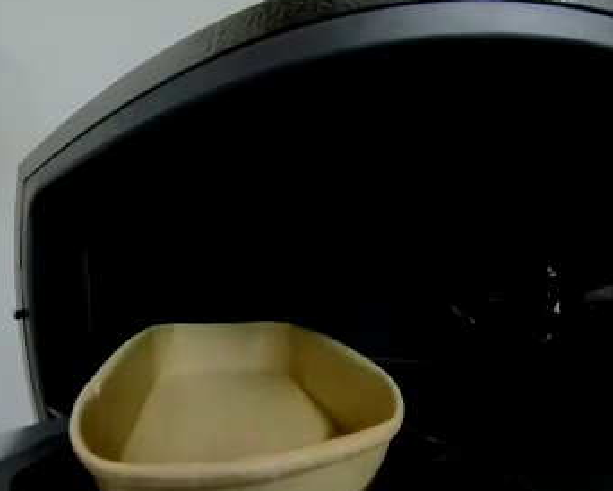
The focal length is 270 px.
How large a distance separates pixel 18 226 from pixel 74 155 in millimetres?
86

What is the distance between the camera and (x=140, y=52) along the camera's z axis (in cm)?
53.0

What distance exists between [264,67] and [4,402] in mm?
608

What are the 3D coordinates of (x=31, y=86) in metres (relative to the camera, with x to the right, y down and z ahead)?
(-0.515, -0.356, 0.345)

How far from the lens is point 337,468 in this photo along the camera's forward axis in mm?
57

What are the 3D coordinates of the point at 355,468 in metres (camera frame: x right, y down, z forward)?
(0.016, 0.059, 0.059)

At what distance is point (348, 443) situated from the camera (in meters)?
0.06

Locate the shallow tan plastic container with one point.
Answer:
(237,434)

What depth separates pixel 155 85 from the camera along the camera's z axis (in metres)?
0.09

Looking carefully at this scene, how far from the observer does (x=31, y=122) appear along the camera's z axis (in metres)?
0.35

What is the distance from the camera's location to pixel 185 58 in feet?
0.28

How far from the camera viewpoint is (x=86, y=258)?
15.1cm

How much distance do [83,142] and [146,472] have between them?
14.2cm

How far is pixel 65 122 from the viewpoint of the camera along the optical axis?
0.370ft
